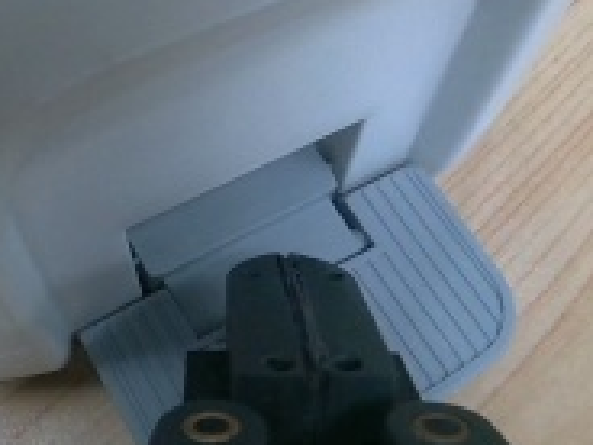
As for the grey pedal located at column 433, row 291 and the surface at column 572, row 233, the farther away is the surface at column 572, row 233.
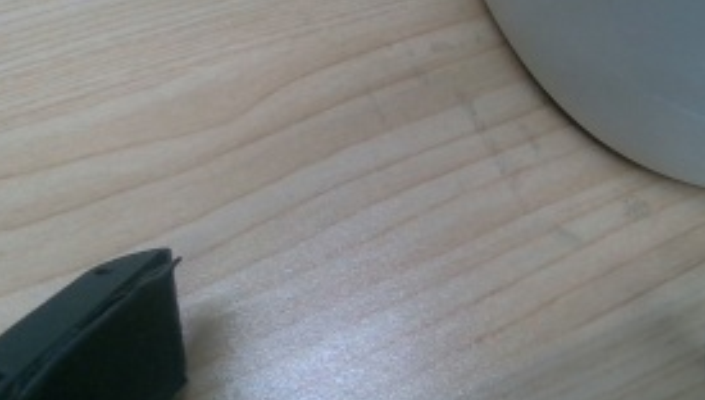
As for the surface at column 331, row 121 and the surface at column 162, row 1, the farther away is the surface at column 162, row 1.
